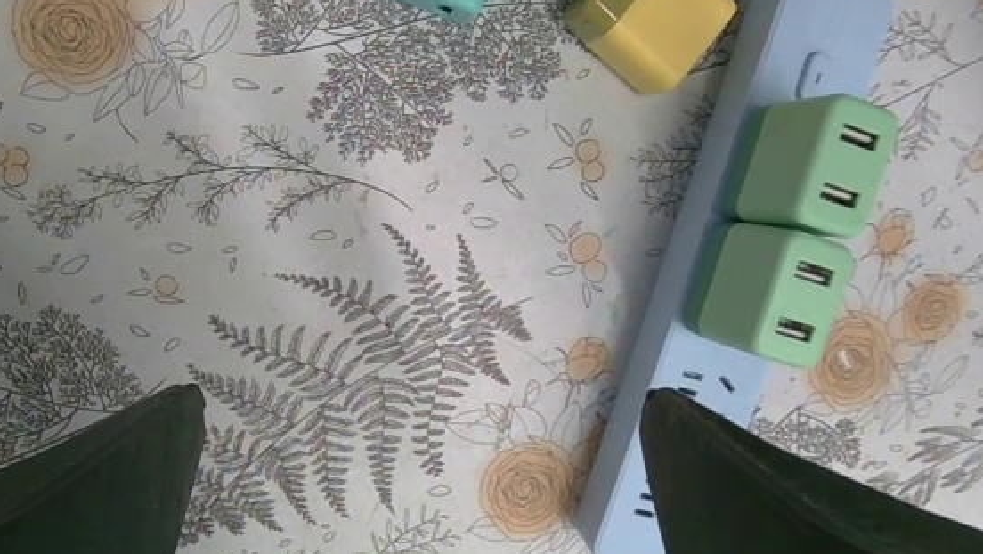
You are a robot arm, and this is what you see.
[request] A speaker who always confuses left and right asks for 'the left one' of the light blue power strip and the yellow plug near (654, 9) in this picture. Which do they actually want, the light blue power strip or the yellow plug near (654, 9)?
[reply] The light blue power strip
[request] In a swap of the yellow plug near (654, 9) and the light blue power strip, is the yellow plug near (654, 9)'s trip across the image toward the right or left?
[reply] Right
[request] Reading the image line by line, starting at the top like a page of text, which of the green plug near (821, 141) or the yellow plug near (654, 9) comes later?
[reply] The green plug
